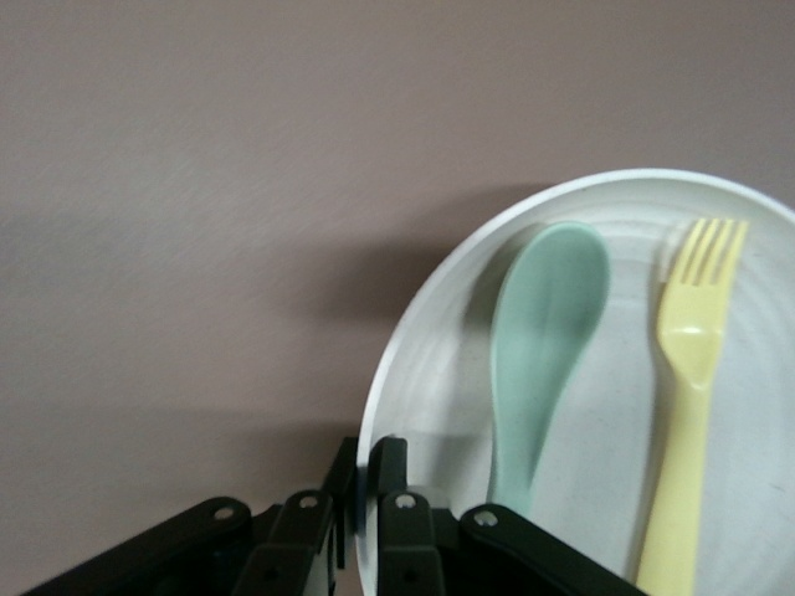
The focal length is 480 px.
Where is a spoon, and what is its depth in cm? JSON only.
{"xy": [553, 294], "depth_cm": 16.0}
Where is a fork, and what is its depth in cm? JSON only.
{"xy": [693, 307], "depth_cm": 16.4}
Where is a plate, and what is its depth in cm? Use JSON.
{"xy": [429, 397], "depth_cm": 15.7}
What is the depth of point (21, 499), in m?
0.179
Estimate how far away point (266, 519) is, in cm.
11.9
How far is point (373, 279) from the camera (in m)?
0.179
